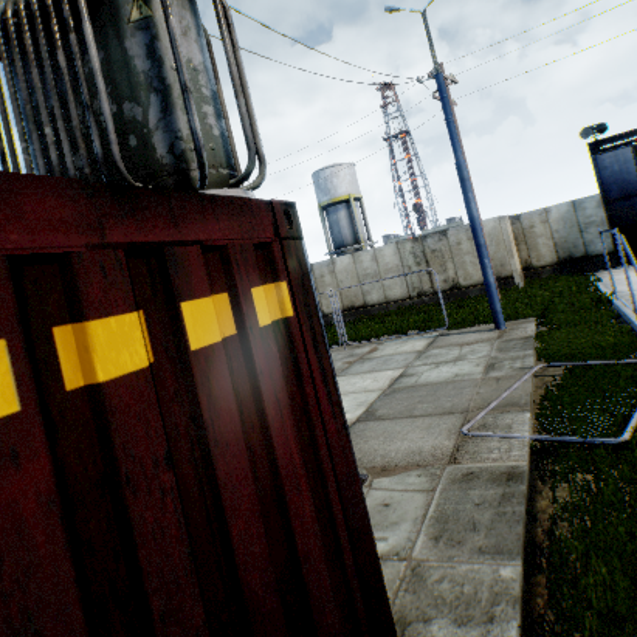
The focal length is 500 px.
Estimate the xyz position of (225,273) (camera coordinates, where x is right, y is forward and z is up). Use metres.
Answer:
(-0.36, 1.88, 0.18)

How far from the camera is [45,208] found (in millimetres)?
1180

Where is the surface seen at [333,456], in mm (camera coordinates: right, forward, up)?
(61, 2353, -623)

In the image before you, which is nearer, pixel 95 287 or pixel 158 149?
pixel 95 287

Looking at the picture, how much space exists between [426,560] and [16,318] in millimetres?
4416

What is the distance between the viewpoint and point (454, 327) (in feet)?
58.3

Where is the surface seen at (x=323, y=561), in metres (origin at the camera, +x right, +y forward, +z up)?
(0.01, 2.13, -0.98)

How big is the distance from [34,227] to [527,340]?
12.9 meters

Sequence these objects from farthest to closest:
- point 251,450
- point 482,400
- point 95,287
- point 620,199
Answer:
1. point 620,199
2. point 482,400
3. point 251,450
4. point 95,287

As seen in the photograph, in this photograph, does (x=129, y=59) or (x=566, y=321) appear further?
(x=566, y=321)

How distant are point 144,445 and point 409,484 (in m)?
5.29

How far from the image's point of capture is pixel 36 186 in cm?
116

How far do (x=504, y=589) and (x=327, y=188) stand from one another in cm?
4260

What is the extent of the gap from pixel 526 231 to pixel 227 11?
23368mm

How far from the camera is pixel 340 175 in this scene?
4402 centimetres

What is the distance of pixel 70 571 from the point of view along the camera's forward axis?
112cm

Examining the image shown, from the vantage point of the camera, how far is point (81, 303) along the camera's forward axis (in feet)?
4.09

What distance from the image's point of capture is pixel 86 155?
460cm

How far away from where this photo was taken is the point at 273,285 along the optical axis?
2.21 m

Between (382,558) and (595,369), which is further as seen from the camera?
(595,369)

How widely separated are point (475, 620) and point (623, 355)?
7.77m

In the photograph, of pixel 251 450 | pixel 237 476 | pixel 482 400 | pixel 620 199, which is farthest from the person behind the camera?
pixel 620 199

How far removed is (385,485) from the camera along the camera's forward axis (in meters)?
6.27
